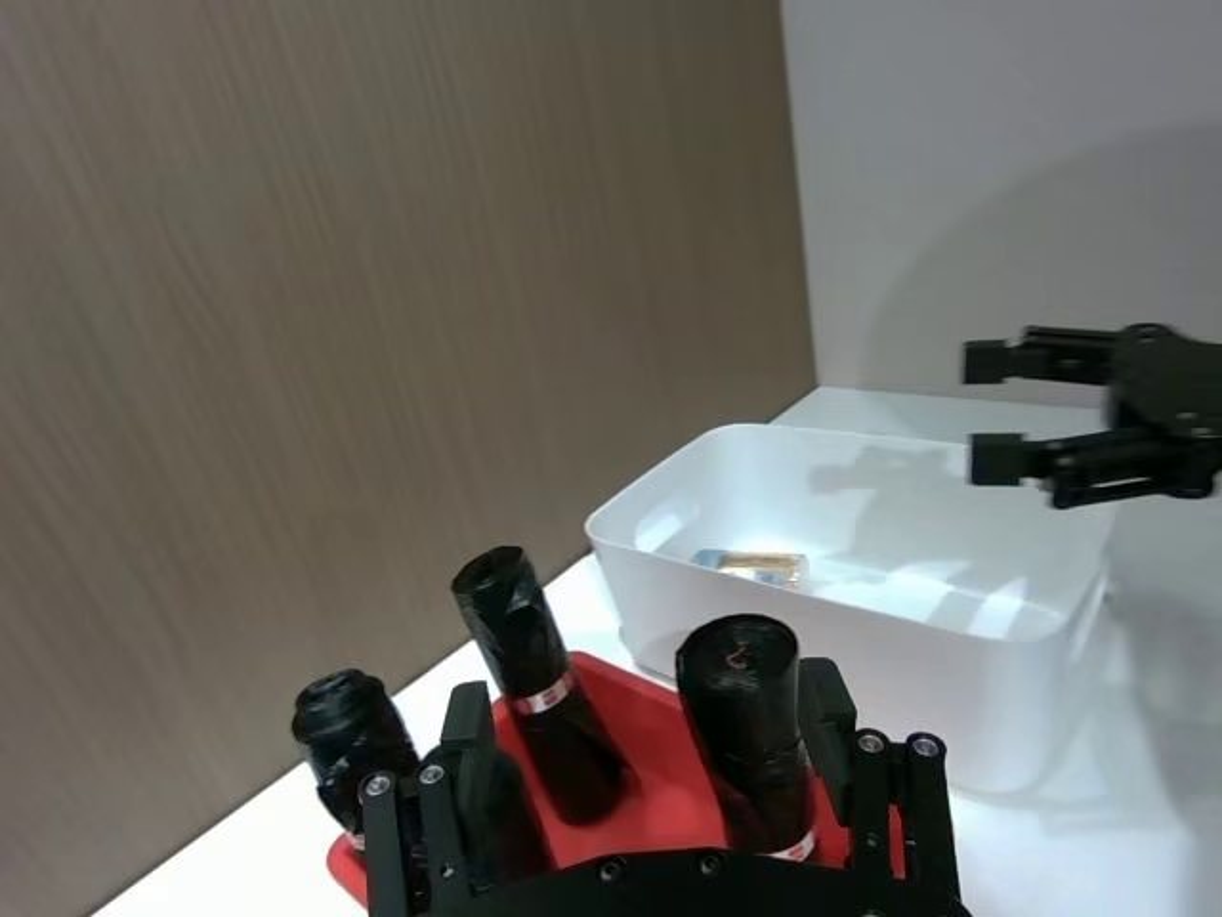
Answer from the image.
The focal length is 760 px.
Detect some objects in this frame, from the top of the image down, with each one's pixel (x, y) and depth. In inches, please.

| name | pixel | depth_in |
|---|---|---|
| small packaged item | [787, 572] | 21.5 |
| black cylindrical bottle | [499, 595] | 14.7 |
| white plastic bin | [946, 606] | 20.9 |
| black cylindrical bottle | [736, 675] | 11.0 |
| black cylindrical bottle | [346, 725] | 12.5 |
| red plastic tray | [671, 803] | 16.8 |

